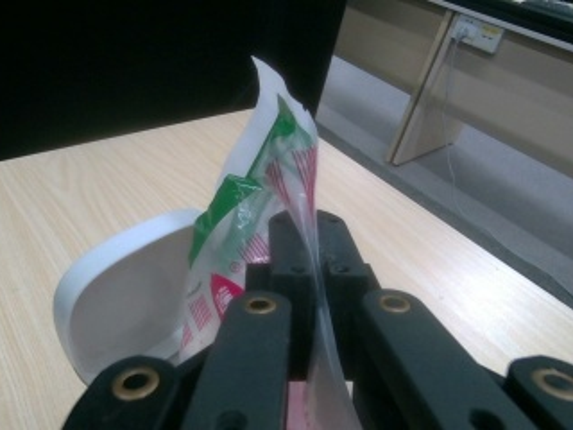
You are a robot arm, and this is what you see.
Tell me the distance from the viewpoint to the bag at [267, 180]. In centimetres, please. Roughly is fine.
approx. 12 centimetres
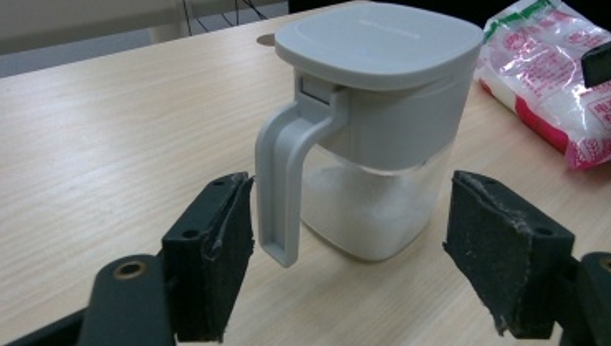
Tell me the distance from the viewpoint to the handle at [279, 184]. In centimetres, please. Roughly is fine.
approx. 15 centimetres
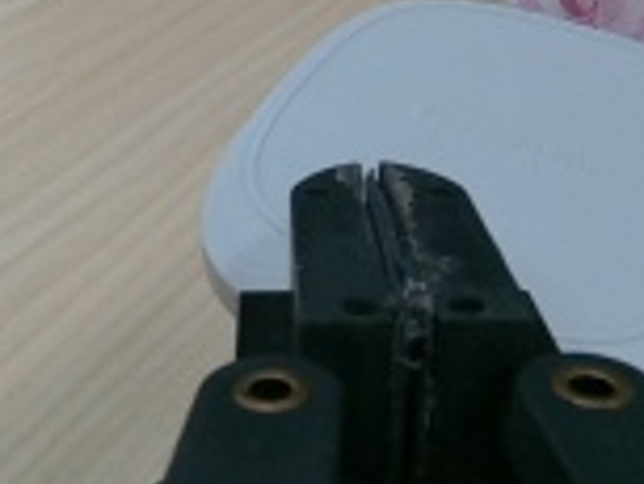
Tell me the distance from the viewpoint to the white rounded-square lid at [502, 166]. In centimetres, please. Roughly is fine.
approx. 12 centimetres
